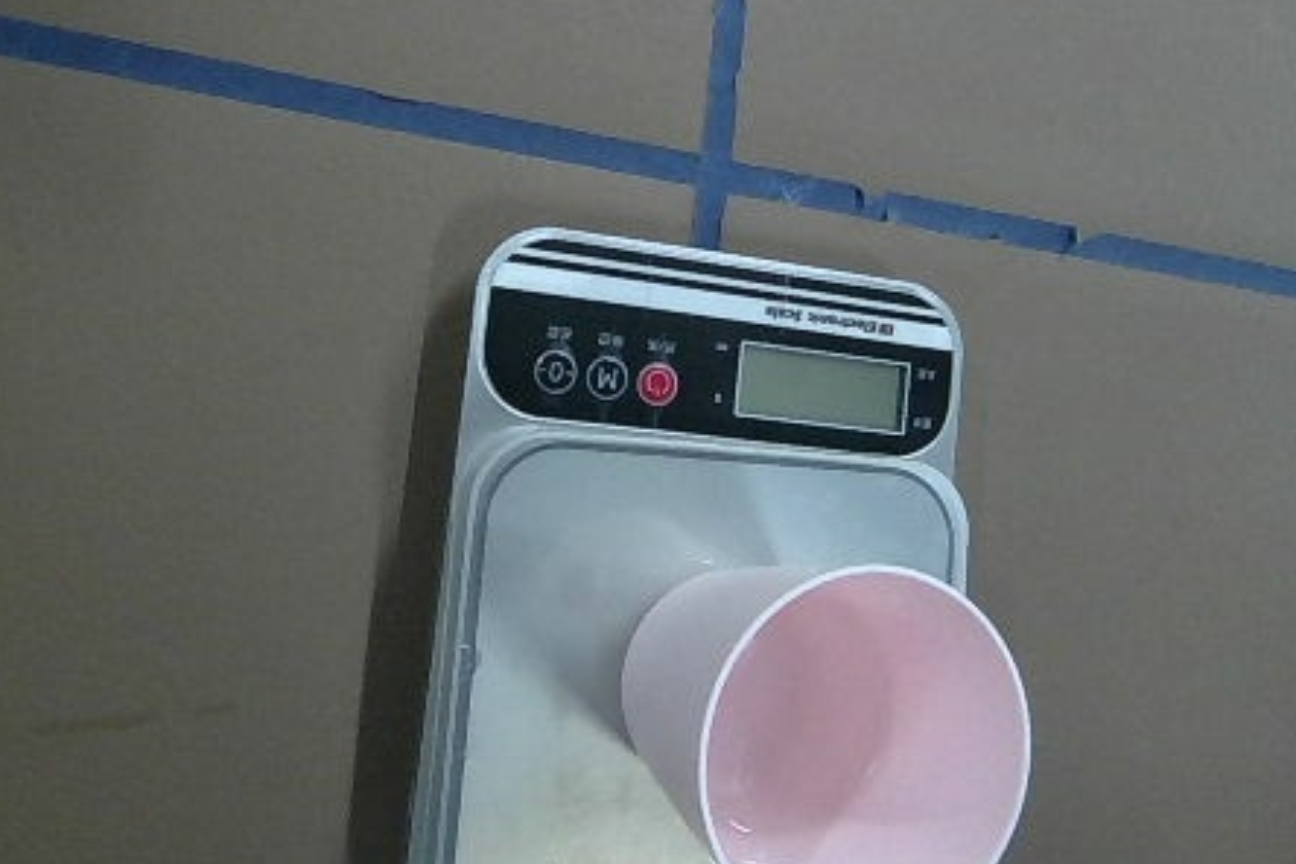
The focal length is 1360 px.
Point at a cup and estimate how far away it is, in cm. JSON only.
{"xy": [827, 719], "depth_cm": 35.2}
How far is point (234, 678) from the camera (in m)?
0.35
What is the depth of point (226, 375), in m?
0.36
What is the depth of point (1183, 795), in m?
0.45
